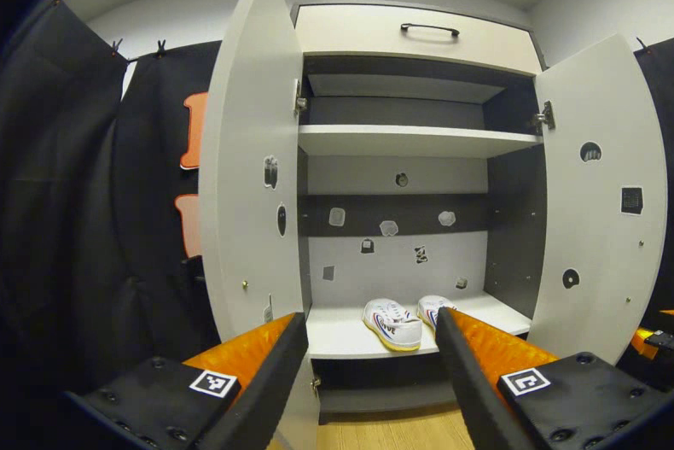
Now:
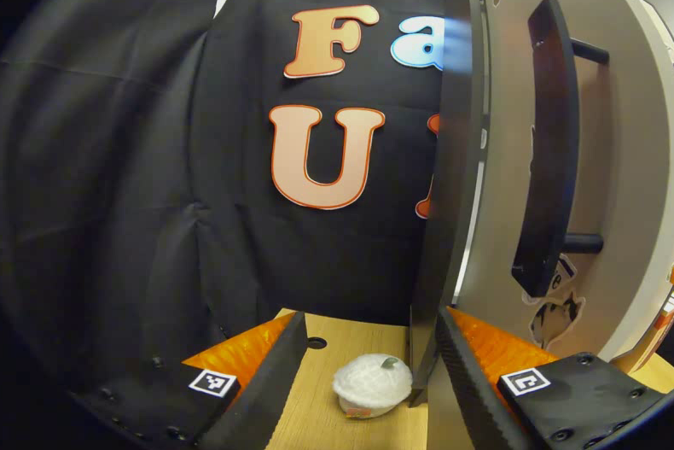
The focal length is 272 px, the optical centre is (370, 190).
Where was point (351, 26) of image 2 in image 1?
hidden
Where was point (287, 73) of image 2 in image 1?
[183, 164]
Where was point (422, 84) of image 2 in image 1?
hidden
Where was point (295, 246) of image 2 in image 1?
hidden
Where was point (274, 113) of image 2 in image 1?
[178, 202]
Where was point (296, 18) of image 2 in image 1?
[187, 103]
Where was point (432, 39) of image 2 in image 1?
hidden
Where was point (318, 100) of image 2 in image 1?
hidden
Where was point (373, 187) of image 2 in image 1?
hidden
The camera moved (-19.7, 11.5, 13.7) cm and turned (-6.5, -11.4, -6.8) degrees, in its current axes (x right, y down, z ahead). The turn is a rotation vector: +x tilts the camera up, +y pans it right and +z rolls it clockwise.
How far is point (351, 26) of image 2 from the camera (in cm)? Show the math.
In image 1: hidden, so can't triangulate
Depth ~ 66.2 cm
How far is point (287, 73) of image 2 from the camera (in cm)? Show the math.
In image 1: (183, 164)
Lens distortion: too large to triangulate
Depth ~ 66.8 cm
